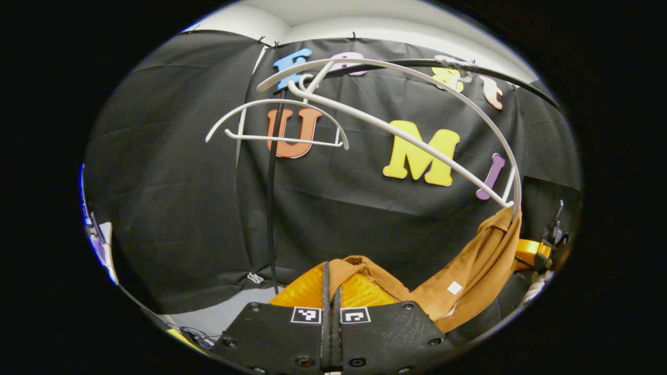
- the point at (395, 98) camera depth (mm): 604
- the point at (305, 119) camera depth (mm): 694
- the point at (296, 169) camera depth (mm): 741
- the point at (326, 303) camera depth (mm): 72
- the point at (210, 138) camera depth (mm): 594
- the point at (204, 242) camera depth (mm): 646
